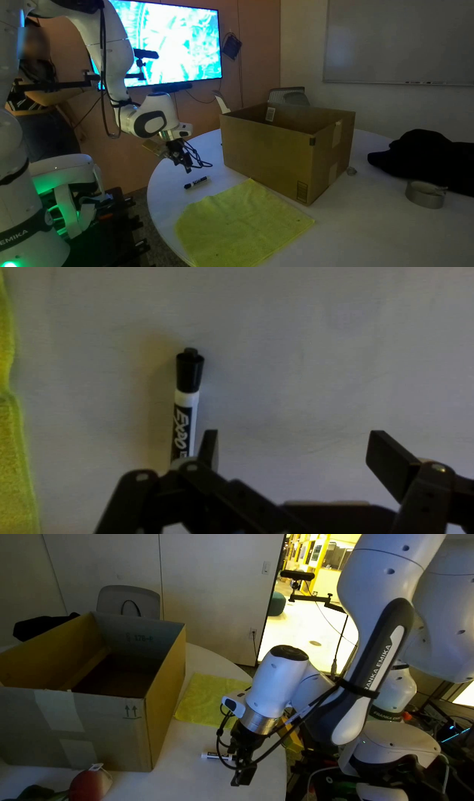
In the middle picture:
Q1. I need to know which of the spot at pixel x=403, y=427 and the spot at pixel x=192, y=286 is farther from the camera.
A1. spot at pixel x=403, y=427

Q2. Give me the depth of the white desk seen at x=301, y=356. Use m. Just the number.
A2. 0.201

Q3. Can you tell how far the spot at pixel x=280, y=360 is from the camera in m? Just the number.
A3. 0.202

Q4. If you measured straight from the spot at pixel x=280, y=360 to the white desk seen at x=301, y=356 with a ruler, what would you get in m? Just the number.
A4. 0.015

Q5. Measure the straight-line distance from the spot at pixel x=398, y=328 to the spot at pixel x=403, y=427. Use m. Just the number.
A5. 0.093

Q6. Does the gap between the lens and the spot at pixel x=286, y=312 exceed 0.1 m? True or false?
A6. True

Q7. At what distance from the camera does the spot at pixel x=213, y=340 appear in m? Just the number.
A7. 0.191

